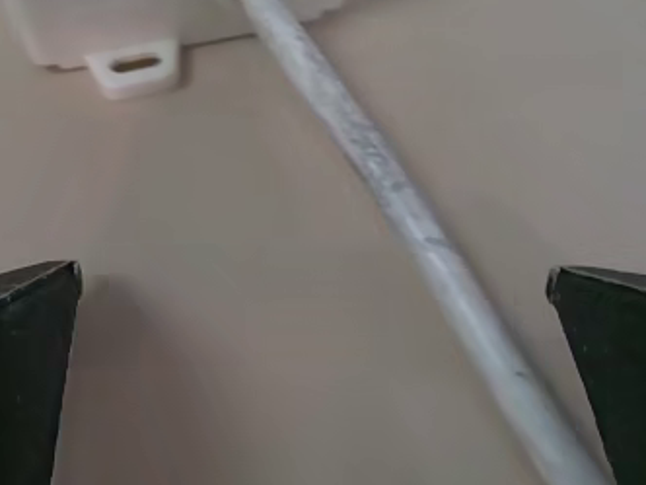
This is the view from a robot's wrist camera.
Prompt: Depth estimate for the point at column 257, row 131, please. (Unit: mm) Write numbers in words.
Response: one hundred twenty-two millimetres

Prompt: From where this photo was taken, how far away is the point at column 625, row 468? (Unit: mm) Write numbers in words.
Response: eighty-seven millimetres

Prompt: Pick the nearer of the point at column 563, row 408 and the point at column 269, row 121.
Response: the point at column 563, row 408

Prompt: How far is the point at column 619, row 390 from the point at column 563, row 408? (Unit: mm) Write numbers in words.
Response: fifteen millimetres

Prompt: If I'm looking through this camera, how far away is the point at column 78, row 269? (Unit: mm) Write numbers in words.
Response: one hundred five millimetres

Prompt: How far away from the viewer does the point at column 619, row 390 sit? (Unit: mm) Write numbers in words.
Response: eighty-eight millimetres

